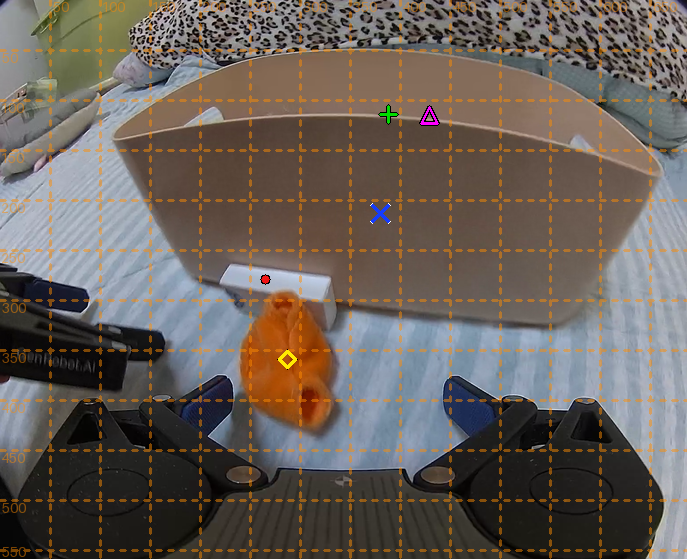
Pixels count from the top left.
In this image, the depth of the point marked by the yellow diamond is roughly 13.6cm.
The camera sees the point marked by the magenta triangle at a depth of 26.7cm.
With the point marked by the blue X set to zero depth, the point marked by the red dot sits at 3.7cm.
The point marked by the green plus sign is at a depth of 27.5cm.
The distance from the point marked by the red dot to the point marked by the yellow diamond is 4.7cm.
